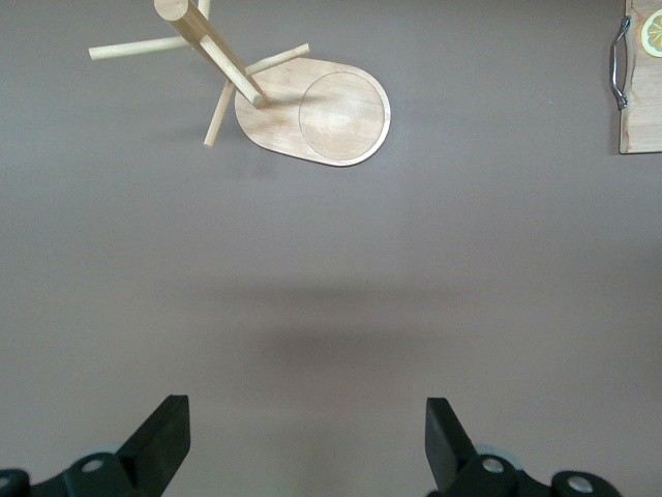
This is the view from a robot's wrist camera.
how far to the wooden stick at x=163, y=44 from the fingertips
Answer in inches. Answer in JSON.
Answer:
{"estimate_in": 12.6}
